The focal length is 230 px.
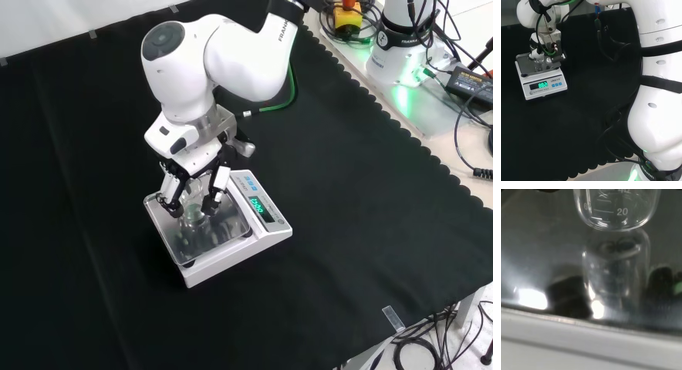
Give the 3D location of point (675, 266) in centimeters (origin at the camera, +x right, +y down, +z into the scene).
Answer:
(4.8, -0.8, 13.3)

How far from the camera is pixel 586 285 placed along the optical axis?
0.130 m

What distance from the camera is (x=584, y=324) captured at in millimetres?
116

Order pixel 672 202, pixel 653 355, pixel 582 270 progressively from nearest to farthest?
pixel 653 355
pixel 582 270
pixel 672 202

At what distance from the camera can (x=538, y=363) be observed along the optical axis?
0.107 metres

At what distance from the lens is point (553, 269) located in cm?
13.9

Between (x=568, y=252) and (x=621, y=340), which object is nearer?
(x=621, y=340)

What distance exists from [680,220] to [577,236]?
0.072 meters

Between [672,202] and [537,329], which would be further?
[672,202]

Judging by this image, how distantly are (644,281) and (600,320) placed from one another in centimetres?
3.4

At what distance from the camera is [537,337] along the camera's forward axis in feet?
0.383

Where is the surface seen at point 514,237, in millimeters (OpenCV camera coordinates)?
(-54, -30, 161)

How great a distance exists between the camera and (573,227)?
0.548 feet

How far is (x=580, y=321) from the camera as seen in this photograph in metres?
0.116

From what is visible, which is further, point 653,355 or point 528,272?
point 528,272

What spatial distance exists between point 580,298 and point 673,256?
0.199ft

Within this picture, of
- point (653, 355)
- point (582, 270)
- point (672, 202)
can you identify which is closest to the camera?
point (653, 355)

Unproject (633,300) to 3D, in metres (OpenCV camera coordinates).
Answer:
(0.022, 0.011, 0.121)

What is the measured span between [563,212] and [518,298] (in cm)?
8.4

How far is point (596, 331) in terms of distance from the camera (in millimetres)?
118

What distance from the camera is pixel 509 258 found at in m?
0.147

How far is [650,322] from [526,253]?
88mm

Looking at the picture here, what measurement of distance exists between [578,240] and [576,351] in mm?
76
